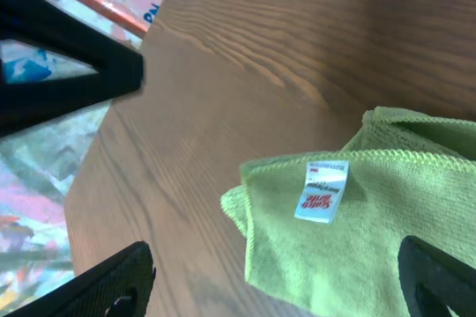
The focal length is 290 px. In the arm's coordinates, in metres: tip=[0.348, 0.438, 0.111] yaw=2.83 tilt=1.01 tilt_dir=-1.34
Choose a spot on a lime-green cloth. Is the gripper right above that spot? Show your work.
Lime-green cloth: at (458, 202)
Spot straight below the gripper: (371, 267)
Error right in the image ≈ 0.050 m
Error up in the image ≈ 0.028 m
Image right, in the arm's axes = (cos(yaw), sin(yaw)) = (cos(2.83), sin(2.83)) = (-0.952, 0.307)
Image up, in the arm's axes = (-sin(yaw), cos(yaw)) = (-0.307, -0.952)
Move = error right · image right + error up · image up = 0.050 · (-0.952, 0.307) + 0.028 · (-0.307, -0.952) = (-0.056, -0.011) m
Goal = tip + move = (0.348, 0.438) + (-0.056, -0.011) = (0.292, 0.427) m
Length of the move = √((-0.056)² + (-0.011)²) = 0.057 m
Lined up (within 0.02 m)? 0.057 ≥ 0.02, so no
